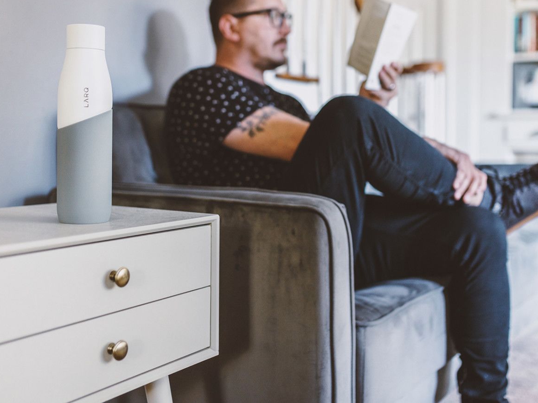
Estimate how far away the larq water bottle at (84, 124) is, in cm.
73.7
